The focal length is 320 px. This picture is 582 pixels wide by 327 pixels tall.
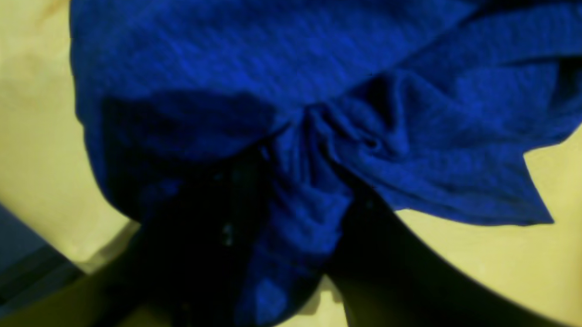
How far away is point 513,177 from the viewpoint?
0.114m

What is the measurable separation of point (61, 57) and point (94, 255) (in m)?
0.080

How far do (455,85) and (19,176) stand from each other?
169 mm

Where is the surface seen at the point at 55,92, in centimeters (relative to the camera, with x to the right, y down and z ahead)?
(-8.9, -2.7, 12.3)

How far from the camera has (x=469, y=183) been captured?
4.48 inches

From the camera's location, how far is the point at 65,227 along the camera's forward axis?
13.5cm

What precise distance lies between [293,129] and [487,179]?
7.3cm

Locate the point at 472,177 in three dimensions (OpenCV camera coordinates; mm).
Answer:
(65, 5, 114)

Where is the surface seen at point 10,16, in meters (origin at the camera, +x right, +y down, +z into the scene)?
(-0.101, -0.053, 0.117)

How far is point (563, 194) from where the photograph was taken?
133mm

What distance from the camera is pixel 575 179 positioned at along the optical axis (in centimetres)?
13.2

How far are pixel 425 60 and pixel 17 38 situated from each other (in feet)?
0.474

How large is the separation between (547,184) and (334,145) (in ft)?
0.334

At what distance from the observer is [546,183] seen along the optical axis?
0.134 metres

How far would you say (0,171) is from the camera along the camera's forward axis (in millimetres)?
131

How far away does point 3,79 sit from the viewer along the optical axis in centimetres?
12.2

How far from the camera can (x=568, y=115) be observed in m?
0.110
